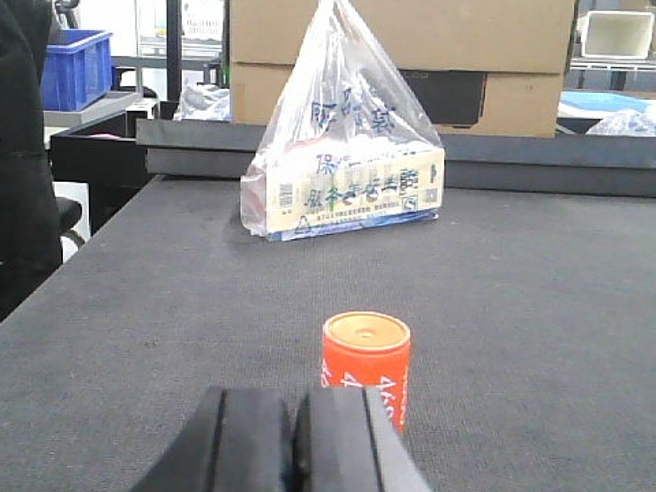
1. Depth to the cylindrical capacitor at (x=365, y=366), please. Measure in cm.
Looks like 33.6 cm.
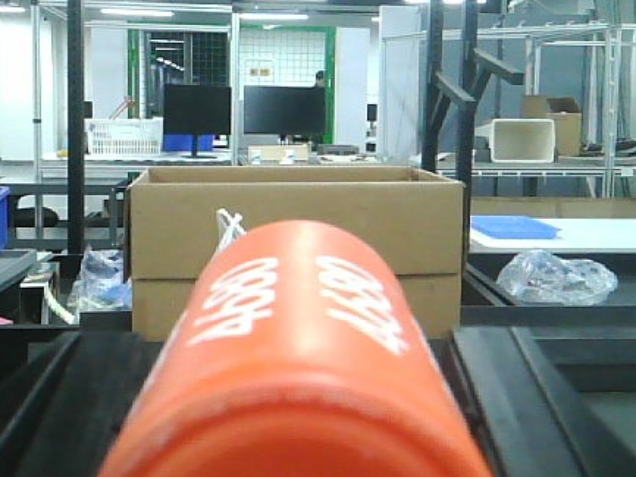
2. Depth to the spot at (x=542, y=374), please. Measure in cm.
Looks like 9.6 cm.
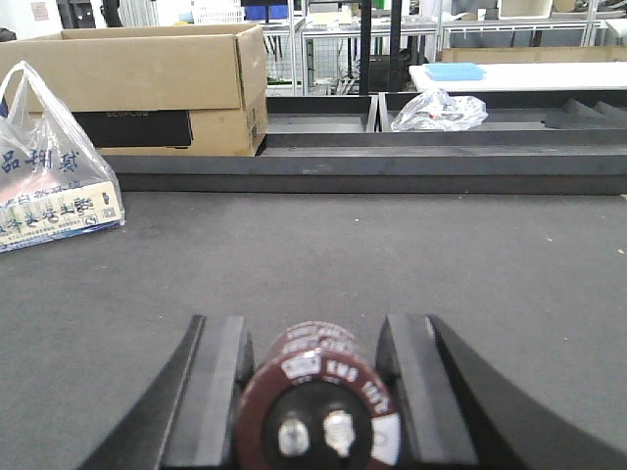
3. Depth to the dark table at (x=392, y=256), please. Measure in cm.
Looks like 70.4 cm.
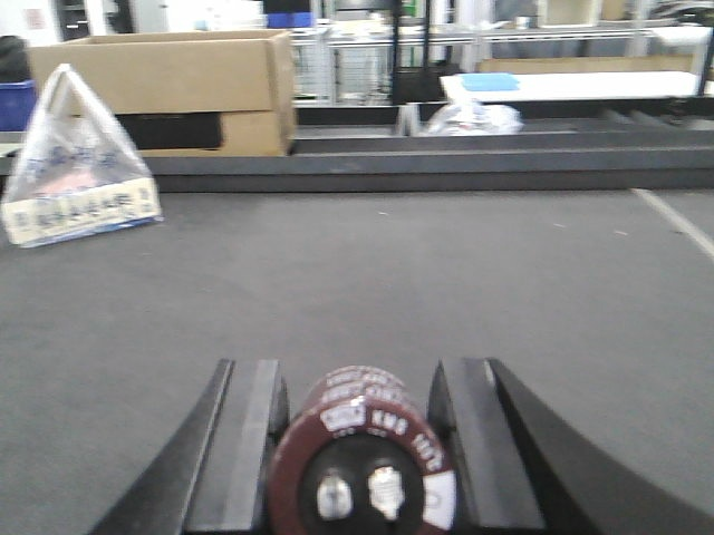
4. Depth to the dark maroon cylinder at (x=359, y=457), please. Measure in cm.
Looks like 8.5 cm.
